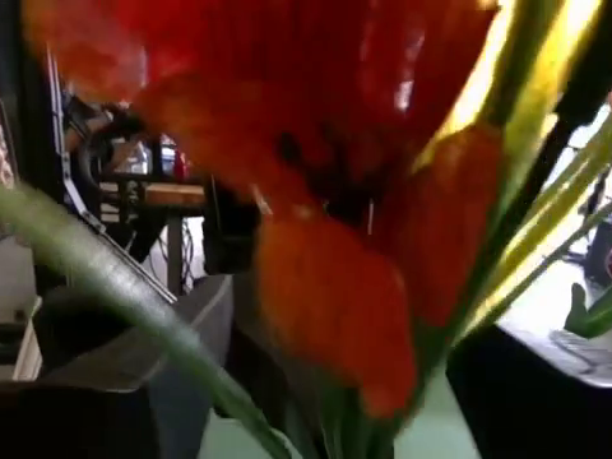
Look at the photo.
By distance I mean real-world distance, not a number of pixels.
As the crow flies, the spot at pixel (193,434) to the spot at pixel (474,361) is 5.7 cm.
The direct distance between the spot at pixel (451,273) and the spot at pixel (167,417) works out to 5.1 cm.
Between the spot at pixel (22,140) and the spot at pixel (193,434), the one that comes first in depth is the spot at pixel (193,434).
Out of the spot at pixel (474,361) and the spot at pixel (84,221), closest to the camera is the spot at pixel (474,361).
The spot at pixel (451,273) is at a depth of 6.8 cm.
